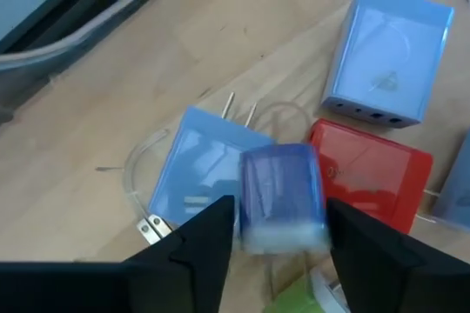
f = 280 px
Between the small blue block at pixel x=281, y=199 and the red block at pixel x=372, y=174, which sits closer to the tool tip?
small blue block
